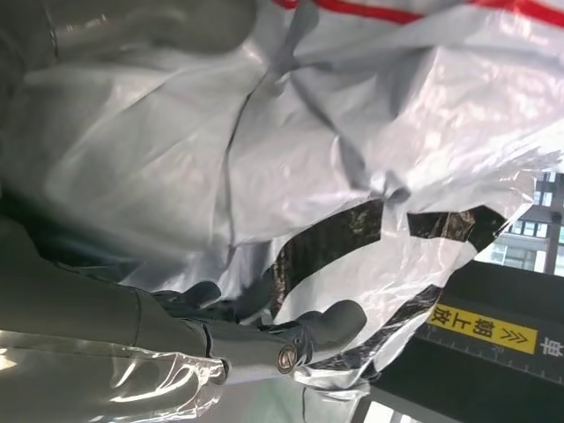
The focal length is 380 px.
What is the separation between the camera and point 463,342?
28.8 centimetres

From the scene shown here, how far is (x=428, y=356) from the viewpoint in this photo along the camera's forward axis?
0.948ft

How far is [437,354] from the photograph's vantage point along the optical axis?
0.288 meters

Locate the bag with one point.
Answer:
[313, 150]

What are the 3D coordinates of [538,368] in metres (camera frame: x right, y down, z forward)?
(0.172, 0.106, 0.260)

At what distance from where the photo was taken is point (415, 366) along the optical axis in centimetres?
28.7

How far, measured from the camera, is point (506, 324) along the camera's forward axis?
11.33 inches

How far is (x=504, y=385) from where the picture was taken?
0.854 feet

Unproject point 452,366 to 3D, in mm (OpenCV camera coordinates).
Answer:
(124, 113, 279)

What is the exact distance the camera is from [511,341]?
0.278m

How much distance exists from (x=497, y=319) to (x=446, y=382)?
6.4cm

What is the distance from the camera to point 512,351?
0.274m
